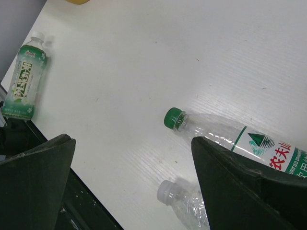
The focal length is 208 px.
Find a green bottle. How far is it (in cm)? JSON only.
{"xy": [25, 79], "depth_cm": 48.2}
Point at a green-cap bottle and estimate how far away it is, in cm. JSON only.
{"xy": [245, 144], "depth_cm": 23.0}
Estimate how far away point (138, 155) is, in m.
0.357
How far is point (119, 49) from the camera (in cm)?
42.8
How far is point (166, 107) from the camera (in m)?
0.351
